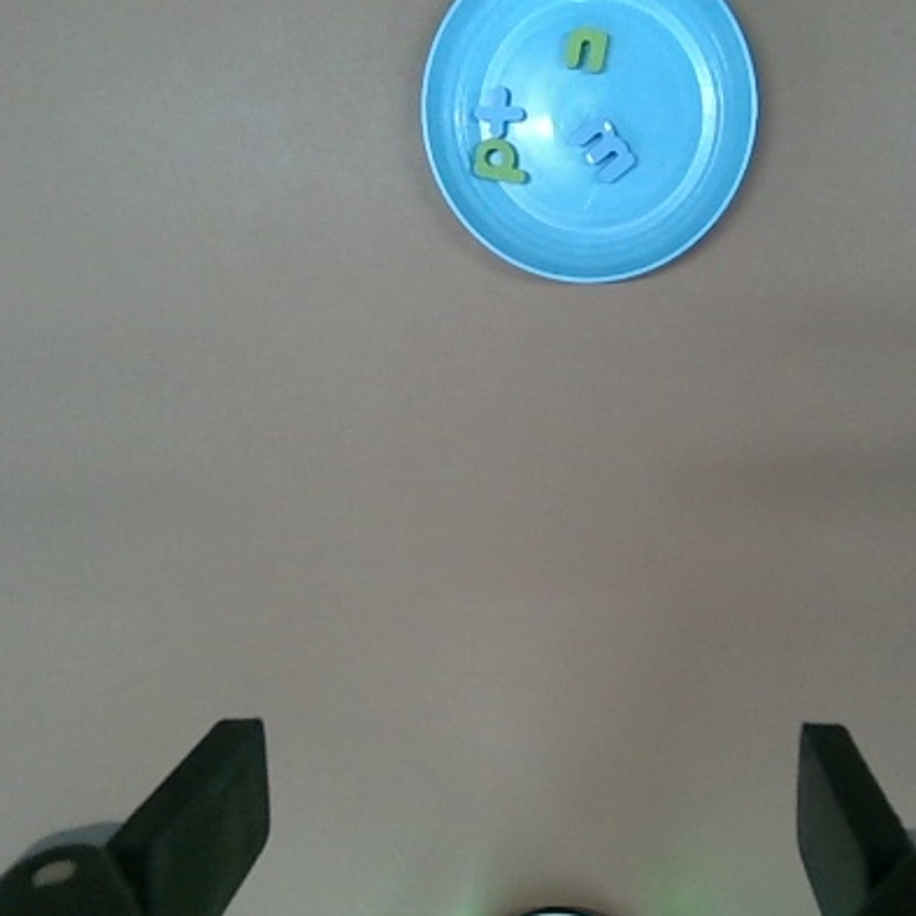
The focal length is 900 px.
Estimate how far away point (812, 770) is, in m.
0.139
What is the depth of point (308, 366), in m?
0.603
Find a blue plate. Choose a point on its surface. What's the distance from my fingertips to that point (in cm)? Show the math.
Where the fingertips would meet: at (532, 773), depth ≈ 16.4 cm
Blue plate: at (675, 29), depth ≈ 53.3 cm
Forward = object depth - fingertip depth = 53.3 - 16.4 = 36.9 cm
Right of the fingertips ≈ 6.2 cm
Down from the fingertips ≈ -30.2 cm
Total distance = √(forward² + right² + down²) = √(36.9² + 6.2² + (-30.2)²) = 48.1 cm
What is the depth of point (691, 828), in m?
0.670
